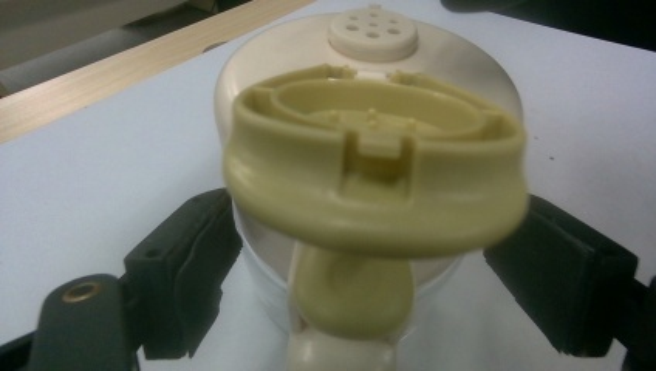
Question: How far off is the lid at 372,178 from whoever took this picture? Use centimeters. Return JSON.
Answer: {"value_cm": 5.2}

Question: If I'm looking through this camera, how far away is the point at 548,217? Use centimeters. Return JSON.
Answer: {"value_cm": 7.6}

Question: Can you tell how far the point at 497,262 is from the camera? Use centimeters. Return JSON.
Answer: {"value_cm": 8.9}

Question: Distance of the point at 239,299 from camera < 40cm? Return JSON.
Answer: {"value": true}

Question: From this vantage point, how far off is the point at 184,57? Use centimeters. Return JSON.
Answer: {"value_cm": 35.5}

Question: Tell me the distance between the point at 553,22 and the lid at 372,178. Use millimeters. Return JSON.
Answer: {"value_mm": 484}

